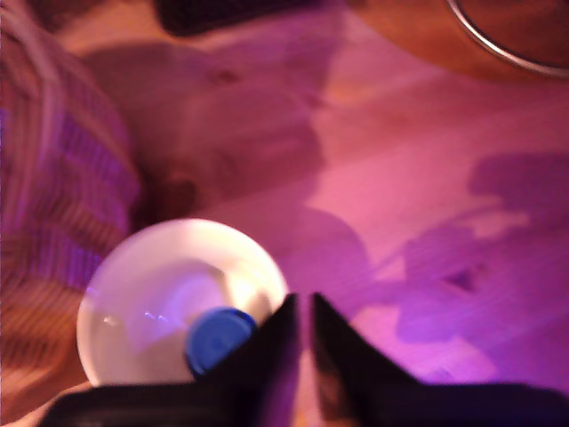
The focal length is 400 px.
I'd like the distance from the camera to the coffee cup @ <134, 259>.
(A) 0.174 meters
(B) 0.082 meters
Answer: A
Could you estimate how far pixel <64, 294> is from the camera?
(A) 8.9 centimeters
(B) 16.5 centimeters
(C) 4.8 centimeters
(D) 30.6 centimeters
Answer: B
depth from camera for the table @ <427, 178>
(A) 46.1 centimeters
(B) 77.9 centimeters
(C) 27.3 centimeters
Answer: C
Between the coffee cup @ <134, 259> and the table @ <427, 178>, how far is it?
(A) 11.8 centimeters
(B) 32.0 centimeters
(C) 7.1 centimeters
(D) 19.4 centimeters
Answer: D
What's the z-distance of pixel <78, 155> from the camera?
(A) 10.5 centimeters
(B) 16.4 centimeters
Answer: B
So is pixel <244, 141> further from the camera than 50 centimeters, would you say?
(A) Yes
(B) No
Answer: B
